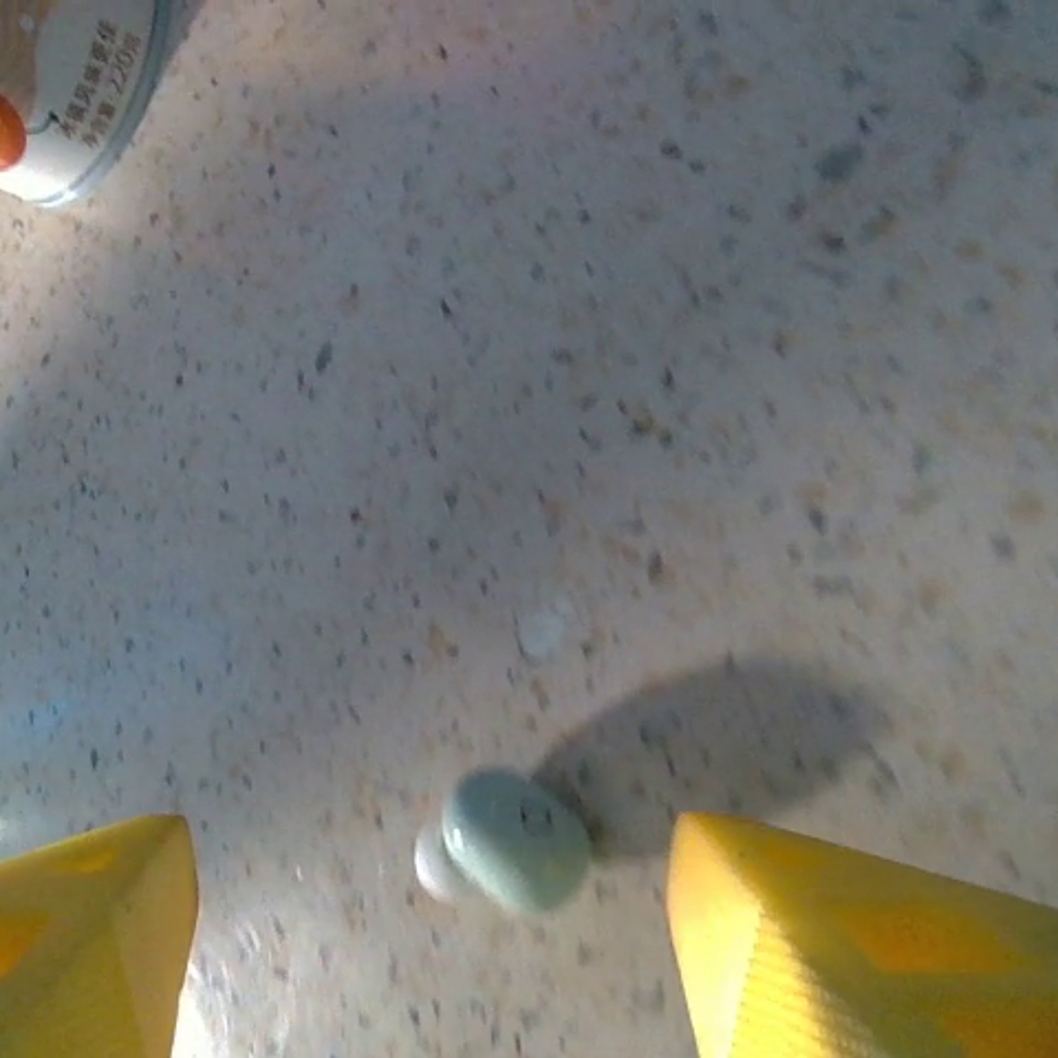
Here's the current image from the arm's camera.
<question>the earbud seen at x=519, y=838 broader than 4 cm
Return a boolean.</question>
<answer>false</answer>
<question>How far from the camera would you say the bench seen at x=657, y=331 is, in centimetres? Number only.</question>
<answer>11.7</answer>
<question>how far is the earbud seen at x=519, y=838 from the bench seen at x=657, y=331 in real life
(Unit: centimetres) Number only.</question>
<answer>7.0</answer>
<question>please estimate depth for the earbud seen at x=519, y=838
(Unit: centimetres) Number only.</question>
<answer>11.2</answer>
